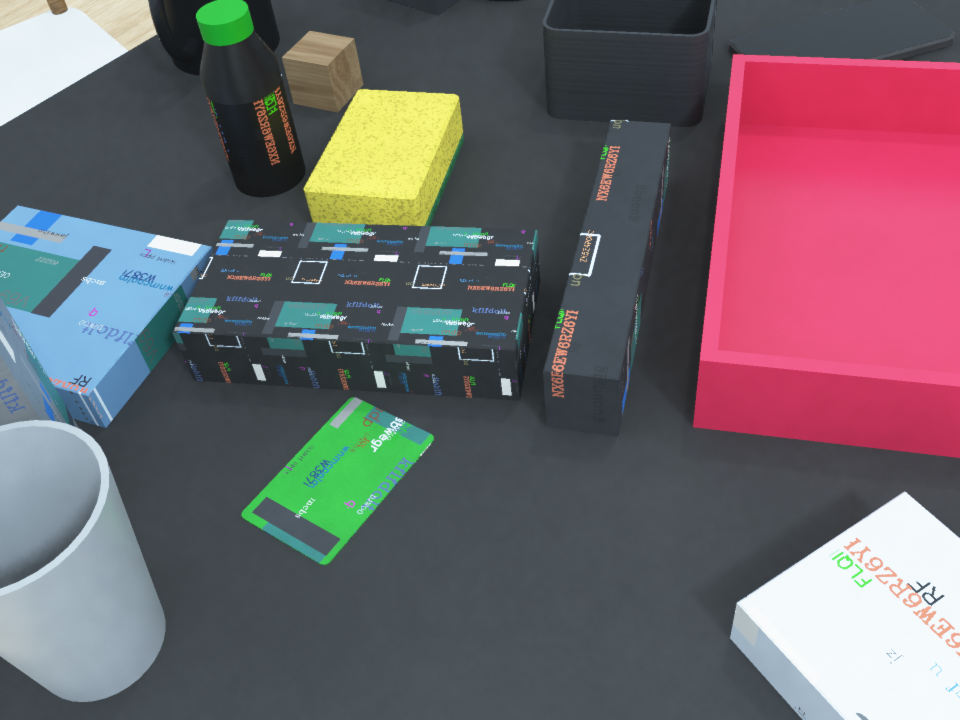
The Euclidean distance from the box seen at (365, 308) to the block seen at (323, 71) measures 24.6 centimetres.
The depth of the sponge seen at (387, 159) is 60.4 centimetres.
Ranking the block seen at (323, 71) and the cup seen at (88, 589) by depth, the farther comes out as the block.
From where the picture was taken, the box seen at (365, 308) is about 51.3 centimetres away.
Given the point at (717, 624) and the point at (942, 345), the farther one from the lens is the point at (942, 345).
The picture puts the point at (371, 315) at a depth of 51.0 centimetres.
